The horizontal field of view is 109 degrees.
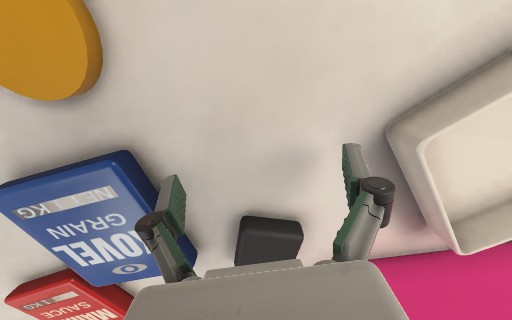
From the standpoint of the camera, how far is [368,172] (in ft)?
0.359

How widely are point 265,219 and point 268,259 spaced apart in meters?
0.053

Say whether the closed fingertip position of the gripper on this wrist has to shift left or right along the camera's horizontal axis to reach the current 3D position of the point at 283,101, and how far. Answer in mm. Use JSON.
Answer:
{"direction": "right", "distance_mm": 23}

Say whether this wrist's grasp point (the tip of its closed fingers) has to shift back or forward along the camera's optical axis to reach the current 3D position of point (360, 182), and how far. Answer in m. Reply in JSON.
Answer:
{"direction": "back", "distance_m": 0.052}

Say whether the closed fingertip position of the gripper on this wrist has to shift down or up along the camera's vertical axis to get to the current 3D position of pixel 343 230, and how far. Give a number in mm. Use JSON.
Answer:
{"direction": "down", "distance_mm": 21}

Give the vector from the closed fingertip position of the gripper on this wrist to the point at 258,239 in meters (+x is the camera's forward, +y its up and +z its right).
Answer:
(0.058, -0.084, 0.001)

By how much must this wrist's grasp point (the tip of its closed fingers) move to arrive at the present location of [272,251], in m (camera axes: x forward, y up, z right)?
(0.068, -0.103, 0.018)

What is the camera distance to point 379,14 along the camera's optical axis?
0.459ft

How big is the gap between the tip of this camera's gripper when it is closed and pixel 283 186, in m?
0.069

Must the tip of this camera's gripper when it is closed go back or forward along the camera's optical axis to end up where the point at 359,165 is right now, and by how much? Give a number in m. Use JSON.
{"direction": "back", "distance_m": 0.043}

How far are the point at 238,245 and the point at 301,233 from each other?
0.257ft

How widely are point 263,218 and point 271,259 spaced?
5.4cm

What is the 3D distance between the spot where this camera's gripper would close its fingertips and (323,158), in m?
0.082

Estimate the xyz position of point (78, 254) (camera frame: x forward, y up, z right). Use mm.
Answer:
(228, -118, -221)

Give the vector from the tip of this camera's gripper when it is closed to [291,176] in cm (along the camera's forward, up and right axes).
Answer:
(5.2, -0.9, 3.8)

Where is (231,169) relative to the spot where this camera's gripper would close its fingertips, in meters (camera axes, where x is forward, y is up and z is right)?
(0.047, -0.001, -0.030)

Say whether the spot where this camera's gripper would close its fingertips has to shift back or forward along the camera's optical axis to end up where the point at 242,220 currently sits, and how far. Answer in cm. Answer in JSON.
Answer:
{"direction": "forward", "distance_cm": 6.8}

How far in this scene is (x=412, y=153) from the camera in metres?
0.152

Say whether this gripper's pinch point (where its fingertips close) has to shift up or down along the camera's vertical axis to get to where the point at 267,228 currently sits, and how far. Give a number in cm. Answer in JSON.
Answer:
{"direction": "down", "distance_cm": 7.2}

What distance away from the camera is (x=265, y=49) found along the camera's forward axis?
0.151 m
